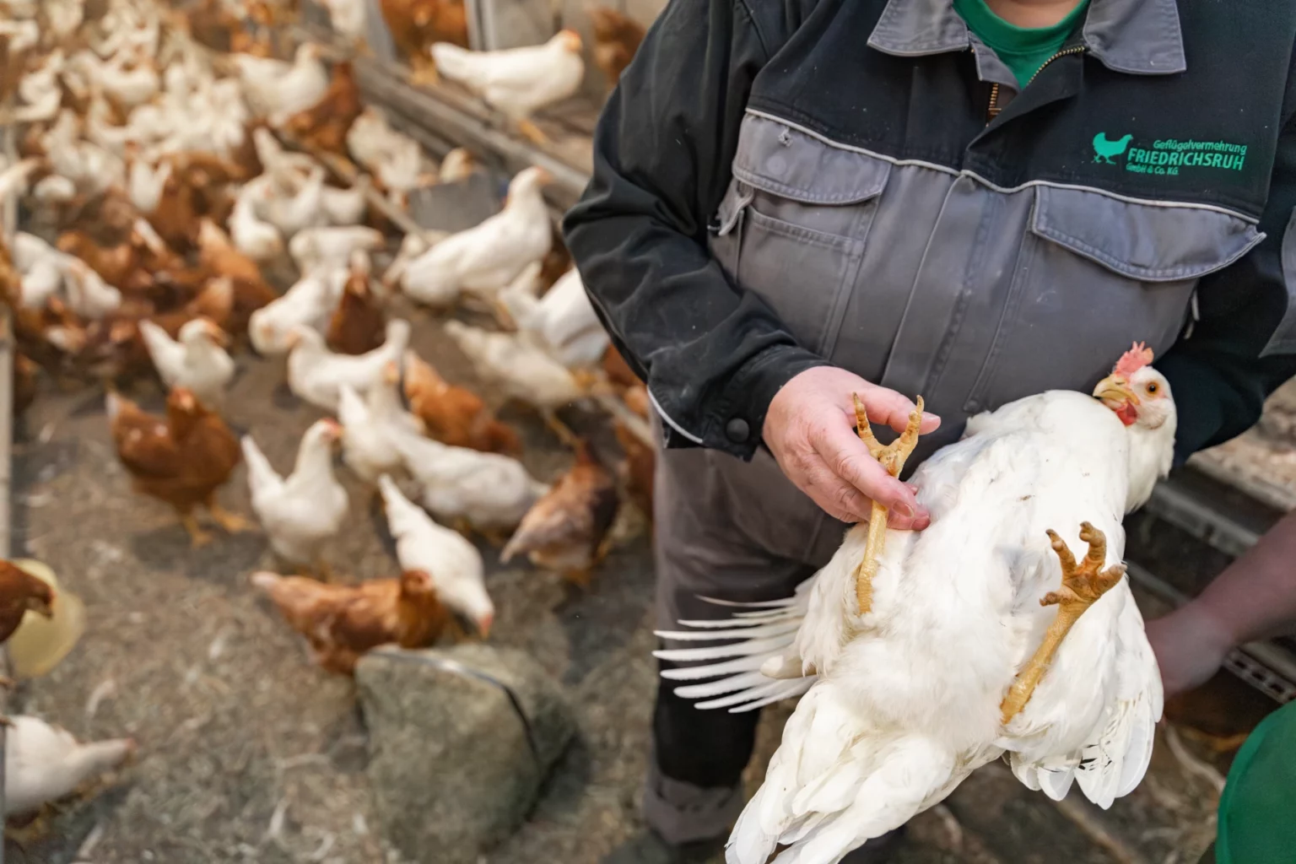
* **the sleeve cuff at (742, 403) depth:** 32 in.
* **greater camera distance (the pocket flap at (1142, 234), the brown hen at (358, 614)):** The brown hen.
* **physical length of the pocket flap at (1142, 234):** 6 in.
